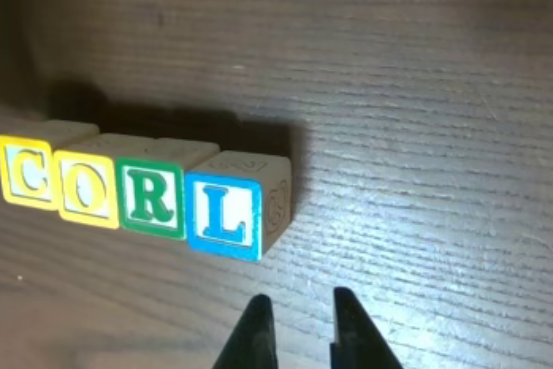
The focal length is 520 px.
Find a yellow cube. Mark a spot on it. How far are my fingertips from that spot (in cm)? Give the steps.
Where the fingertips would meet: pixel (286, 336), depth ≈ 9.5 cm
Yellow cube: pixel (87, 171), depth ≈ 19.8 cm
Ahead = object depth - fingertip depth = 19.8 - 9.5 = 10.3 cm
Right of the fingertips ≈ -7.7 cm
Down from the fingertips ≈ -2.6 cm
Total distance = √(ahead² + right² + down²) = √(10.3² + (-7.7)² + (-2.6)²) = 13.1 cm
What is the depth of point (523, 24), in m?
0.16
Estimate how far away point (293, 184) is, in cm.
20.3
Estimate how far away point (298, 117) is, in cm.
19.5
